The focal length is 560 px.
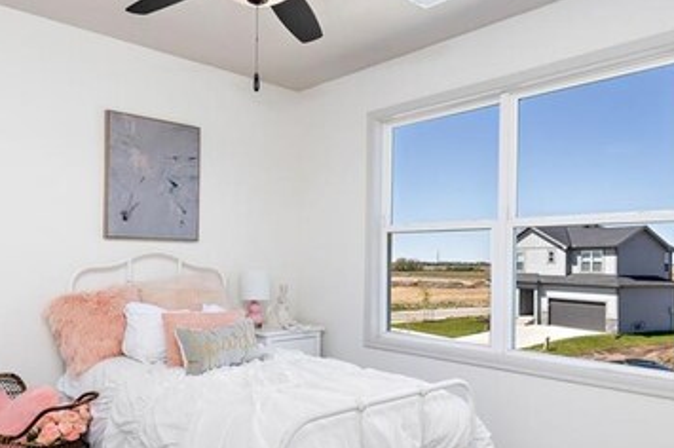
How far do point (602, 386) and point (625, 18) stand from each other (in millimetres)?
1825

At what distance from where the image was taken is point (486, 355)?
3310 mm

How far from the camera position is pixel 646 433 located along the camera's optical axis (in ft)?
8.65

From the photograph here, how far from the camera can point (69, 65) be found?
11.3 ft

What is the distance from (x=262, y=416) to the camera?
195 cm

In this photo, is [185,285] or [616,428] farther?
[185,285]

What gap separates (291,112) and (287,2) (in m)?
2.36

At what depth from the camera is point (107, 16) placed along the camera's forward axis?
3323 mm

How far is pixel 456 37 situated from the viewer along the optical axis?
3.59m

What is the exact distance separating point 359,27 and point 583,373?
2312 millimetres

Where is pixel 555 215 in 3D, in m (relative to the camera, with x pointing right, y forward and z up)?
(1.21, 3.17, 0.04)

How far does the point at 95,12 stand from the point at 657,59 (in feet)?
9.81

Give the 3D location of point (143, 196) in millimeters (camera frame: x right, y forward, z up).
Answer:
(-1284, 3714, 172)

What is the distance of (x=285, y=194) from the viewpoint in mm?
4587

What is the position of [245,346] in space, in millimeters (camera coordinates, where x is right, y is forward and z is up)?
(-507, 3059, -685)

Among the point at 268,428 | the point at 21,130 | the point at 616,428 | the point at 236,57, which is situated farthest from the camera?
the point at 236,57

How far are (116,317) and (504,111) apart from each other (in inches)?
102

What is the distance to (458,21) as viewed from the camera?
3.37 meters

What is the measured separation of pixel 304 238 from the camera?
4585 mm

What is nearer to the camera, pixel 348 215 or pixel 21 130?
pixel 21 130

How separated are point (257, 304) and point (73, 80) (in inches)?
75.3

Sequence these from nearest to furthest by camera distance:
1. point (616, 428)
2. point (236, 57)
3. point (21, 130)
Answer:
1. point (616, 428)
2. point (21, 130)
3. point (236, 57)
